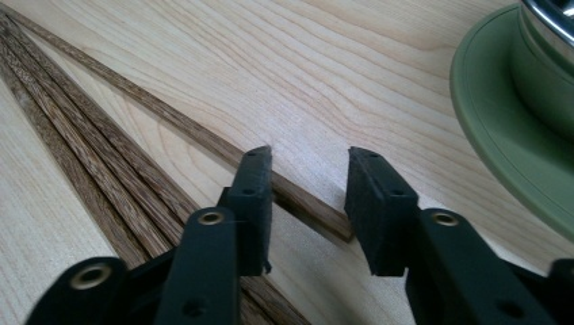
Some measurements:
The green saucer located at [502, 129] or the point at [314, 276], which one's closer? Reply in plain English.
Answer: It's the point at [314, 276].
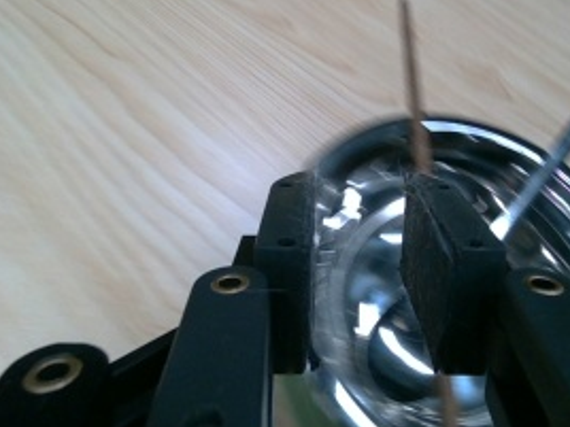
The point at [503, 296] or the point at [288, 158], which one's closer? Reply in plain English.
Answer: It's the point at [503, 296].
